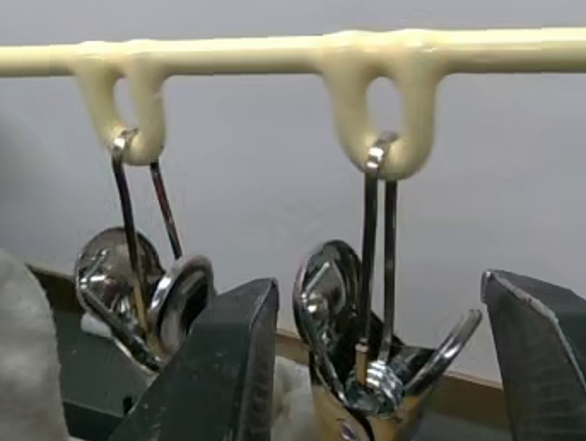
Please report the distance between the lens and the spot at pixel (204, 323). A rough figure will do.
Estimated at 3 inches.
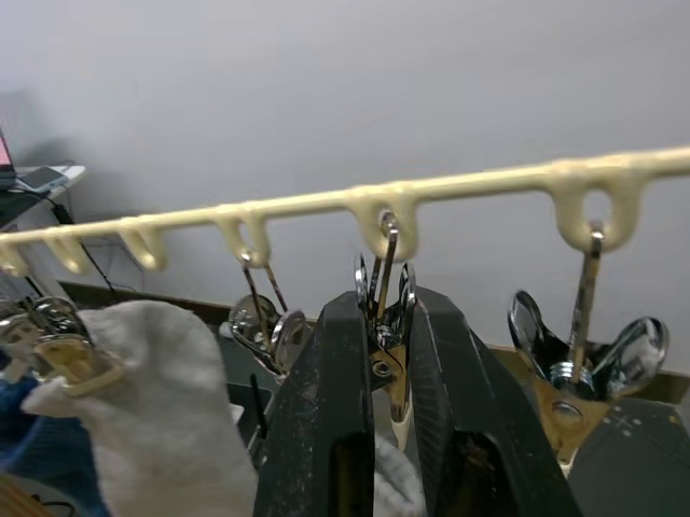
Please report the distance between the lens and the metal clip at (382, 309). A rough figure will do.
Estimated at 4 inches.
